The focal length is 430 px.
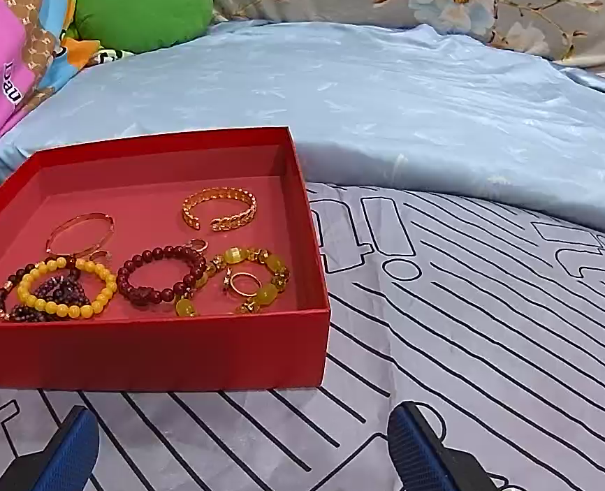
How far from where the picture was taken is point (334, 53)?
0.763 m

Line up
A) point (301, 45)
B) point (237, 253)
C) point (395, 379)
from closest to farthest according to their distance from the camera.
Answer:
point (395, 379) < point (237, 253) < point (301, 45)

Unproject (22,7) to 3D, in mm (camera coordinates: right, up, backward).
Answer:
(-387, 370, -467)

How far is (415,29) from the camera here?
974 mm

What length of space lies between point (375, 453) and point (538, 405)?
95 mm

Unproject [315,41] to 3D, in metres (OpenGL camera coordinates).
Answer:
(0.040, 0.453, -0.888)

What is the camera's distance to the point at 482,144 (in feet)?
1.342

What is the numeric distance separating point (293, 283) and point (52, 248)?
0.191m

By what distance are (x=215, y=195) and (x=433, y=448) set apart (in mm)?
300

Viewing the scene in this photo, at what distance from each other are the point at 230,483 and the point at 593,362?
0.220 metres

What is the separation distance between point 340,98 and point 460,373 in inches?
15.01

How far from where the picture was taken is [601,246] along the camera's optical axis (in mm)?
332

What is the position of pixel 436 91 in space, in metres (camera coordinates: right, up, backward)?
(0.193, 0.219, -0.568)

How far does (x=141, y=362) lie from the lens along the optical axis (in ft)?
0.584

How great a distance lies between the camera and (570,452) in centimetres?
16.6

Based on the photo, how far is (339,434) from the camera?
17.9 cm

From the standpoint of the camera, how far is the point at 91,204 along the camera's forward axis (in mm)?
351

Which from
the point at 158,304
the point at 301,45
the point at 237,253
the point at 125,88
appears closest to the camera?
the point at 158,304

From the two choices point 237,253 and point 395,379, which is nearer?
point 395,379

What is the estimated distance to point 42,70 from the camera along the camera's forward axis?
21.10 inches

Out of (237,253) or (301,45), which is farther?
(301,45)

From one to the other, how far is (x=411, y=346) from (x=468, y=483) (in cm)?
15.1
